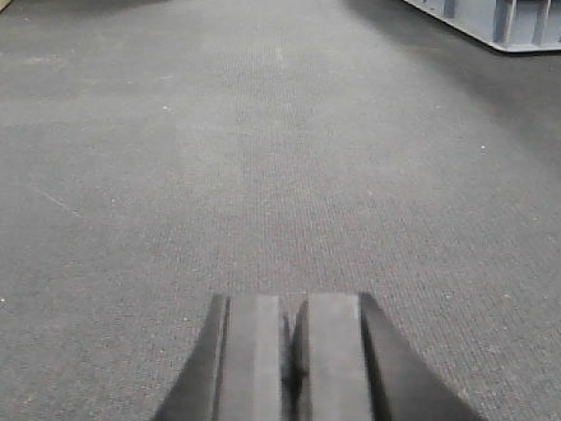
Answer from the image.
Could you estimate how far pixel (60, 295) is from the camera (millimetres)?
354 mm from the camera.
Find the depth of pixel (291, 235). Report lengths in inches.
About 16.1 in from the camera.
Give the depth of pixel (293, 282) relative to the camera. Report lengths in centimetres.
36.4 cm or so.
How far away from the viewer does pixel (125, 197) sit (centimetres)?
I'd estimate 45.3 cm.
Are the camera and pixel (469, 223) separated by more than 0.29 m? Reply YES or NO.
YES
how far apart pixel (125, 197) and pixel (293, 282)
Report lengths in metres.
0.157 m or so.
